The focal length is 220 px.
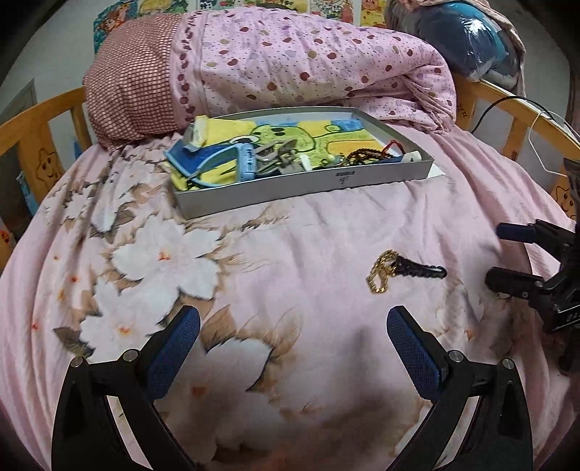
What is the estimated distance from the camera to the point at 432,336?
0.245 ft

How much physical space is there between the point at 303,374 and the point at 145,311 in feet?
0.402

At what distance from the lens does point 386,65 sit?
324 millimetres

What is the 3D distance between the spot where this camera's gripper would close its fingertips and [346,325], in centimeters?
4.3

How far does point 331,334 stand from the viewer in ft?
0.441

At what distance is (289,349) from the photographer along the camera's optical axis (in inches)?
5.00

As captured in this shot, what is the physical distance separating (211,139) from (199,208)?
0.672ft

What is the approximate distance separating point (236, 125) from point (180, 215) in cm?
24.4

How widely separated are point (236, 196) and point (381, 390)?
0.670 feet

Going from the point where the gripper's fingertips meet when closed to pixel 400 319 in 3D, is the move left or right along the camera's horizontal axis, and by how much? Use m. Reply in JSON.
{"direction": "right", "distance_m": 0.053}

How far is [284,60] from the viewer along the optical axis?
306mm

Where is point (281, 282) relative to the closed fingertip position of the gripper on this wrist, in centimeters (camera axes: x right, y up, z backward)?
(-0.7, 0.7, -3.2)

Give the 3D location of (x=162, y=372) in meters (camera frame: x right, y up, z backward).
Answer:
(-0.049, -0.049, -0.064)

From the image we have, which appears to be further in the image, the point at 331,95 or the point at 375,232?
the point at 331,95

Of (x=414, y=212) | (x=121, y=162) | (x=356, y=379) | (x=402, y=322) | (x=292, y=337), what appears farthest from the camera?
(x=121, y=162)

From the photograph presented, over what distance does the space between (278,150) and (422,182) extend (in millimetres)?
211

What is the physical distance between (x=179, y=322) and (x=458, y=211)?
0.315 m

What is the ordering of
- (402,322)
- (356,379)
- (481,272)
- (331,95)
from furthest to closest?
(331,95), (481,272), (356,379), (402,322)

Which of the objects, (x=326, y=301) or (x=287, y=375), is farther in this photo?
(x=326, y=301)

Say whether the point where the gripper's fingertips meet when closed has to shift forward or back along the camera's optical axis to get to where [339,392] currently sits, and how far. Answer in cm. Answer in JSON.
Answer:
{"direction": "back", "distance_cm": 2.3}

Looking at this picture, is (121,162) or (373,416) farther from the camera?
(121,162)

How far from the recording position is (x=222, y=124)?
13.90 inches

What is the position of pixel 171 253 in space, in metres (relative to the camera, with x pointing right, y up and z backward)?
(-0.107, -0.009, -0.179)

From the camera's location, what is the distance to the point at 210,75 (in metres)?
0.292

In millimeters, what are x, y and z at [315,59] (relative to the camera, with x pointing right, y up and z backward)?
(45, 349, -311)

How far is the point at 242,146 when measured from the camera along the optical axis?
219 millimetres

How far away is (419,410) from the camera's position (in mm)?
93
